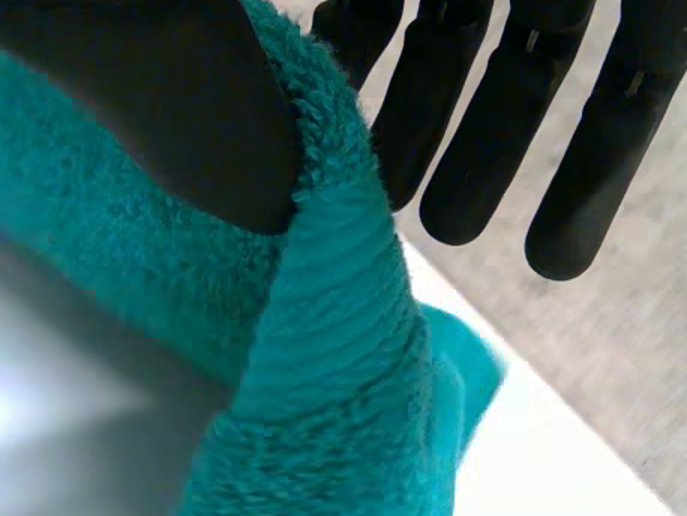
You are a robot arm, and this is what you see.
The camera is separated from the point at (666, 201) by 53.4 centimeters.
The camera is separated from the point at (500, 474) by 34.7 centimeters.
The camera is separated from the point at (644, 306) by 54.4 centimeters.
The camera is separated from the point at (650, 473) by 54.3 centimeters.
